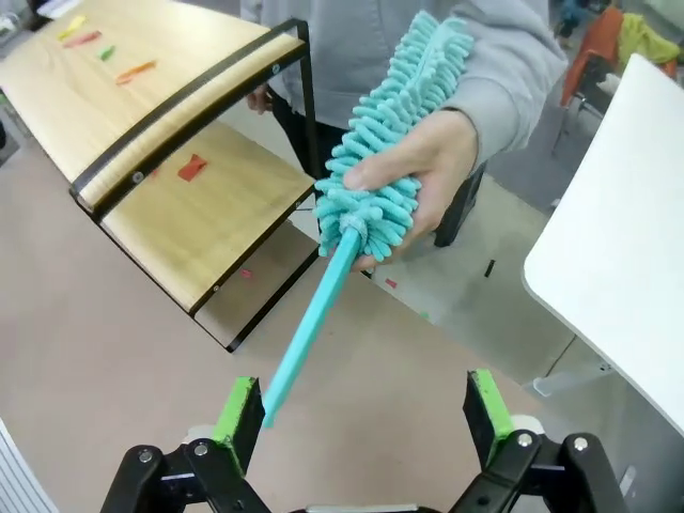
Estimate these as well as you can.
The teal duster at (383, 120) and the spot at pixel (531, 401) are 42.9 cm apart.
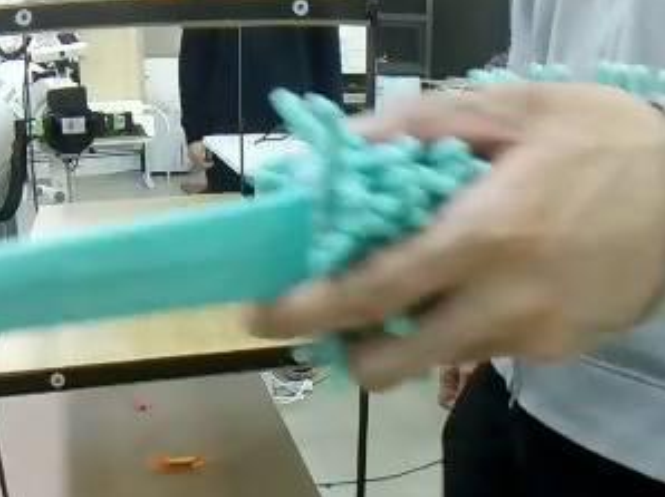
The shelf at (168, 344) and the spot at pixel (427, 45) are 661.4 cm apart.
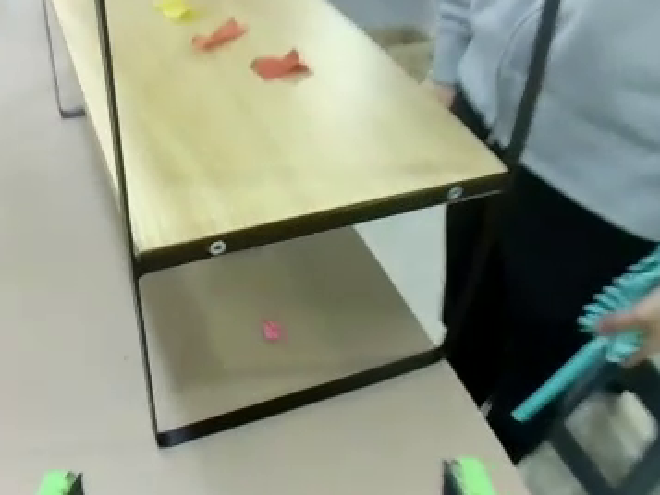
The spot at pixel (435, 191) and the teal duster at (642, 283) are 38.9 cm apart.
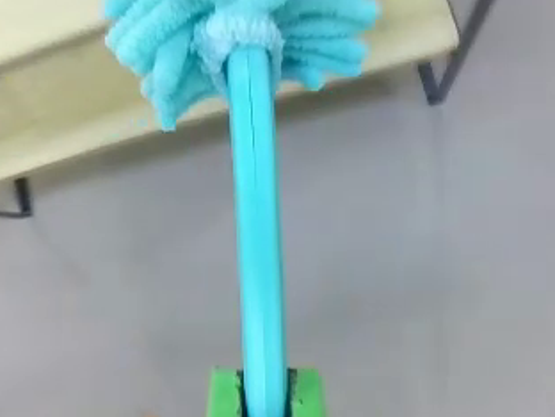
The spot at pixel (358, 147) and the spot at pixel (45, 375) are 37.0 cm apart.
